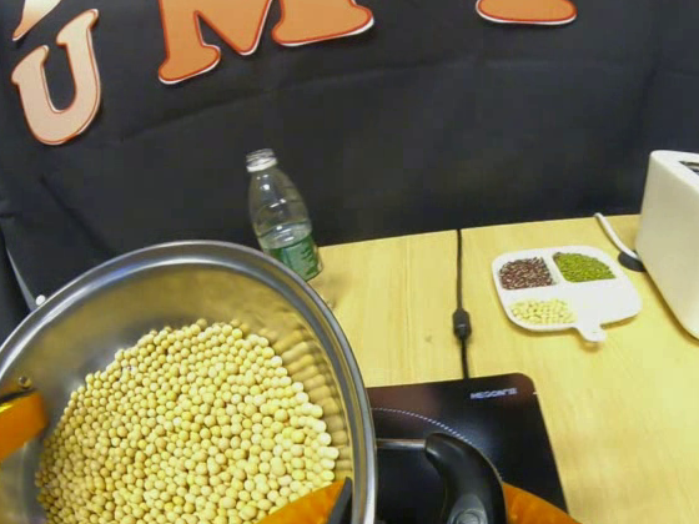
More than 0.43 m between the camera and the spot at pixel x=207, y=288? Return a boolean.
false
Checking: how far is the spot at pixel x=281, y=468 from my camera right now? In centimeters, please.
approx. 16.0 cm
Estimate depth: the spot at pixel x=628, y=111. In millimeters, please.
approx. 520 mm
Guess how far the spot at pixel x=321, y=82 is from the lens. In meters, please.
approx. 0.570 m
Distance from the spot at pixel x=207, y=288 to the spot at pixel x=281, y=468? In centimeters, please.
approx. 11.9 cm
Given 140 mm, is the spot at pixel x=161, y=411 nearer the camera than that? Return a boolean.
false
